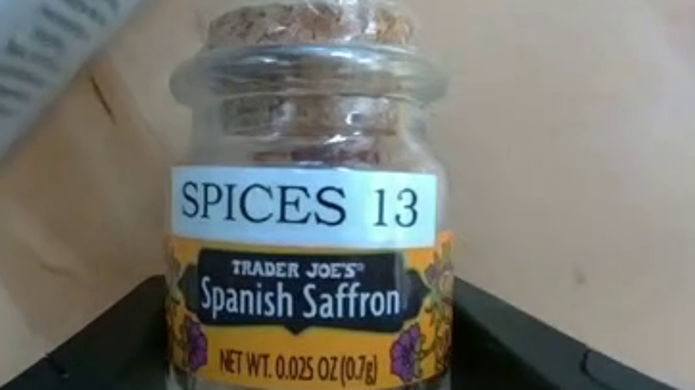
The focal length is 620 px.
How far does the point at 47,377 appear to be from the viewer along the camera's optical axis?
65mm

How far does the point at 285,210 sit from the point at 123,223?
5.7 cm

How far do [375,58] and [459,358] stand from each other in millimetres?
47

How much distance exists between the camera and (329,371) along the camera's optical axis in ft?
0.247

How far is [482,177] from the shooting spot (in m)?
0.120

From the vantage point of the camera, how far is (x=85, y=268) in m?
0.118

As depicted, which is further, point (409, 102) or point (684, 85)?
point (684, 85)

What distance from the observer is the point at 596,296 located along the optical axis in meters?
0.121

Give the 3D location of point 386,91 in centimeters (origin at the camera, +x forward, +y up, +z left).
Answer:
(8.0, 1.3, -0.5)

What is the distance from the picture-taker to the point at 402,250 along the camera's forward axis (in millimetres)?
79

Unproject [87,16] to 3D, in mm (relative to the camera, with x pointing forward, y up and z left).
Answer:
(99, 30, 43)

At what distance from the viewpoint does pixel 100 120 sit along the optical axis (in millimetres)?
118

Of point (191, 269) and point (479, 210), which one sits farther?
point (479, 210)

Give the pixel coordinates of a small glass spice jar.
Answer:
(310,271)

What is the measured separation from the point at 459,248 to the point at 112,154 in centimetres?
6.9

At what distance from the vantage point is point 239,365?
75 mm
